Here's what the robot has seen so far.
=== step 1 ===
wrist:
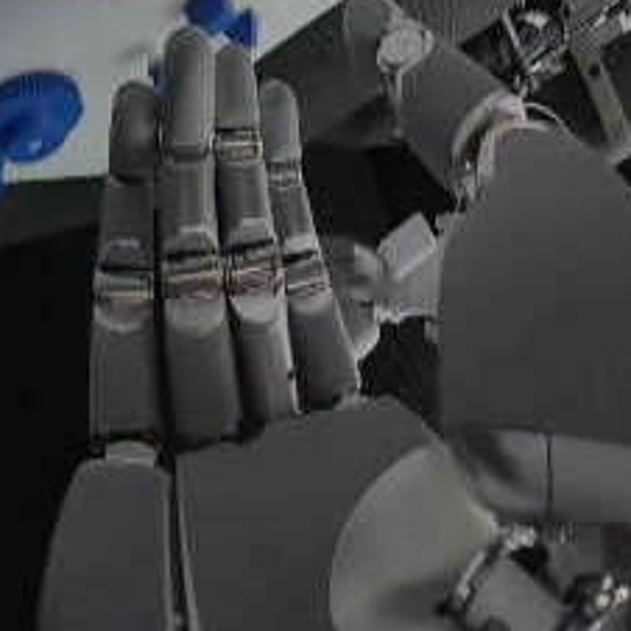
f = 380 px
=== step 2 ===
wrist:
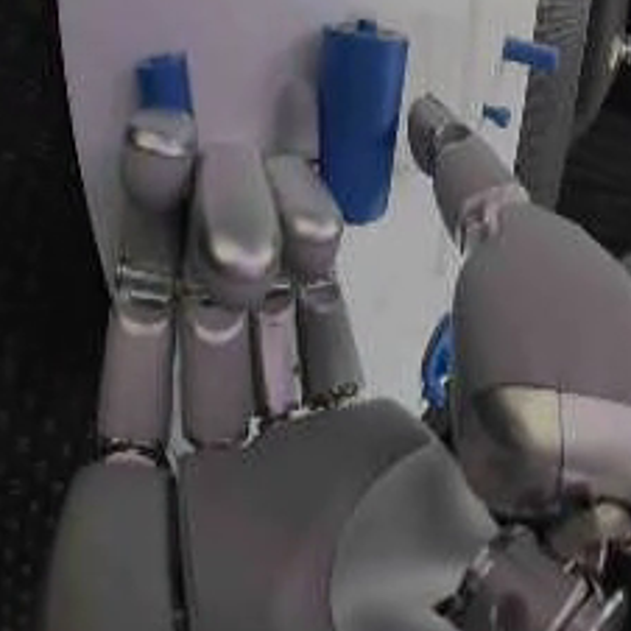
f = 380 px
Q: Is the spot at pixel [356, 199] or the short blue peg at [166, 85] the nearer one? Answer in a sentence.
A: Looking at the spot at pixel [356, 199] and the short blue peg at [166, 85], what sits nearer the lens is the short blue peg at [166, 85].
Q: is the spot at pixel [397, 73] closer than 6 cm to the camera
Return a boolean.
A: False
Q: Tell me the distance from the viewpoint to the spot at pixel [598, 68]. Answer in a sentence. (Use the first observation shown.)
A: The spot at pixel [598, 68] has a depth from the camera of 88.4 cm.
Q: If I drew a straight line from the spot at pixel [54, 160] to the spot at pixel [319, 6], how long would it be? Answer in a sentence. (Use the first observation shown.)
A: The straight-line distance between the spot at pixel [54, 160] and the spot at pixel [319, 6] is 21.5 cm.
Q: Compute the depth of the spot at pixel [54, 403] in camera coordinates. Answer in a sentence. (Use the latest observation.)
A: The camera is separated from the spot at pixel [54, 403] by 12.0 cm.
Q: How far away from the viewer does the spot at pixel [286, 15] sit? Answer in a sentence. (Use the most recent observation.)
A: The camera is separated from the spot at pixel [286, 15] by 11.3 cm.
